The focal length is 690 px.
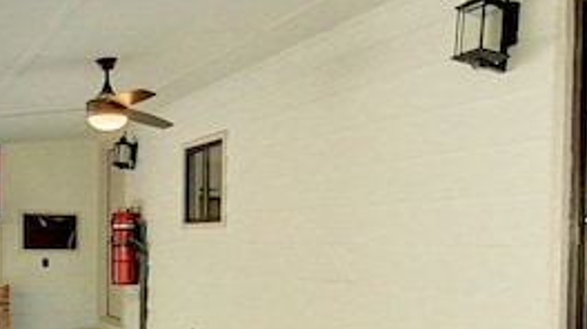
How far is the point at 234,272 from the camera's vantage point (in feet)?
18.4

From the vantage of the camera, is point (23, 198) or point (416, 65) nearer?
point (416, 65)

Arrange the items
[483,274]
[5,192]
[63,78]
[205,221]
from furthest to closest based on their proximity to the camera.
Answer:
[5,192] → [205,221] → [63,78] → [483,274]

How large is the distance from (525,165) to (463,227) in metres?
0.45

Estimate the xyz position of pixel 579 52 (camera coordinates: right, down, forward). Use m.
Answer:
(1.19, -0.46, 3.26)

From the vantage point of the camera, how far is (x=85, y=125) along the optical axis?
758cm

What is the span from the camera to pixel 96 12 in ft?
11.6

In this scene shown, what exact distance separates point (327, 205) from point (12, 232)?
17.5 ft

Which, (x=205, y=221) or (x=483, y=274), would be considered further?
(x=205, y=221)

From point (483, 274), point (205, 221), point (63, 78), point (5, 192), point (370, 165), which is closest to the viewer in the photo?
point (483, 274)

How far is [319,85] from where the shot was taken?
15.4 ft

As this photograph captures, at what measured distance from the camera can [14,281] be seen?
8.22 m

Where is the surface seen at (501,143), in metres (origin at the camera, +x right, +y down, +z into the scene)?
(0.94, -0.08, 3.42)

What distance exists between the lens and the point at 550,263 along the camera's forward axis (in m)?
3.16

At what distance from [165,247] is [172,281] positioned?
0.38 meters

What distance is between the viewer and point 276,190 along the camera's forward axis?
5.08m

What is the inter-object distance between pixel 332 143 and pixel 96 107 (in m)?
1.58

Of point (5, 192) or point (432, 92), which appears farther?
point (5, 192)

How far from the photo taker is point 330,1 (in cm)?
393

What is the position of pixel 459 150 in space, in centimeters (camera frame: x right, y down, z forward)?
(80, -6, 363)

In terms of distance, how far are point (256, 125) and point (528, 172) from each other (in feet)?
8.24

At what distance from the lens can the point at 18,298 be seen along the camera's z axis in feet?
27.0

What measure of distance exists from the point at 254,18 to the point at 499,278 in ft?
6.41
